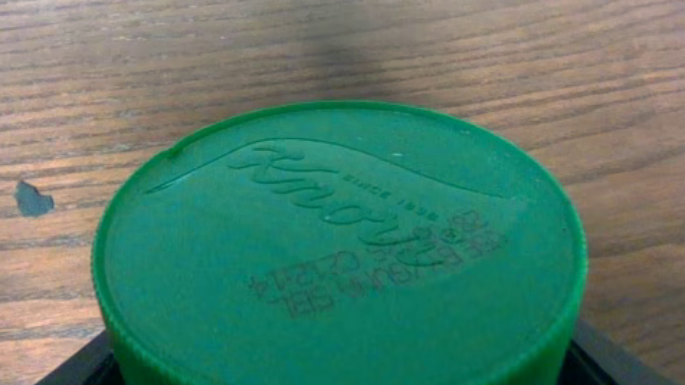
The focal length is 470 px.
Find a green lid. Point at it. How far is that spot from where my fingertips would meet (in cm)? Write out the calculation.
Where the fingertips would meet: pixel (327, 334), depth ~ 9.5 cm
Green lid: pixel (340, 249), depth ~ 6.0 cm
Ahead = object depth - fingertip depth = 6.0 - 9.5 = -3.5 cm
Right of the fingertips ~ 0.2 cm
Down from the fingertips ~ -2.4 cm
Straight-line distance = sqrt(ahead**2 + right**2 + down**2) = sqrt((-3.5)**2 + 0.2**2 + (-2.4)**2) = 4.2 cm
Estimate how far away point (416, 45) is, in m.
0.201
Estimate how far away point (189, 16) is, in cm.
19.8
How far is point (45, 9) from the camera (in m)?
0.194
